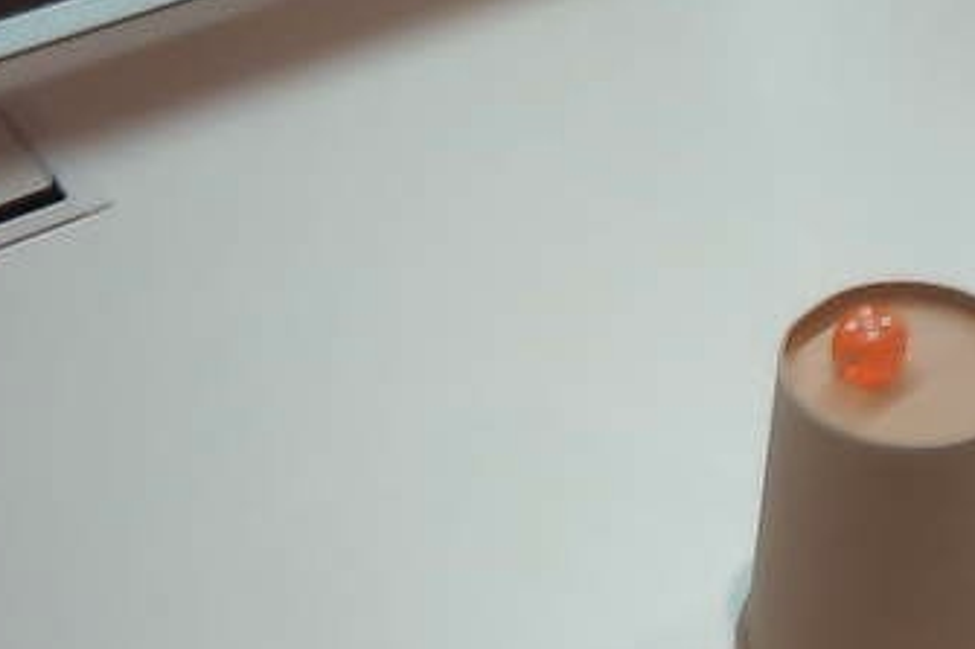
I need the width of the tiny orange dice.

15 mm.

How far is the tiny orange dice from me, looking through this camera?

265 mm.

